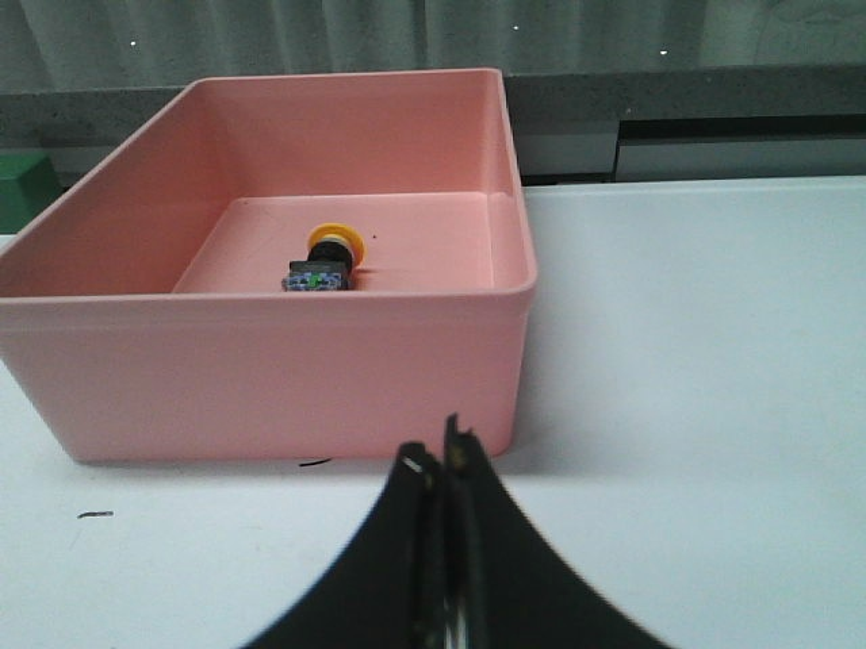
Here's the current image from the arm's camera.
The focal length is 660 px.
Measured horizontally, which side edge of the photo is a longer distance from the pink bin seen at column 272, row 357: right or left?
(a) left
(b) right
(b)
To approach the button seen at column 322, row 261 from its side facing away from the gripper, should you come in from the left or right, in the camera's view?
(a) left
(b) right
(a)
